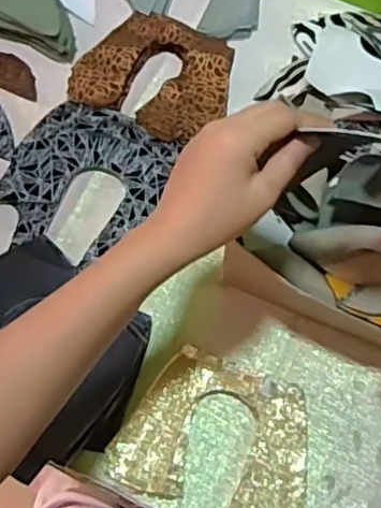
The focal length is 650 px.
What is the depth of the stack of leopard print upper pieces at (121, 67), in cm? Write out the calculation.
Edges: (84, 53), (225, 113)
Real size ≈ 17.0 cm
Size in the image = √((225 - 84)² + (113 - 53)²) = 153 px
Depth = focal length × real size / size in the image = 650 × 17.0 / 153 = 72.2 cm
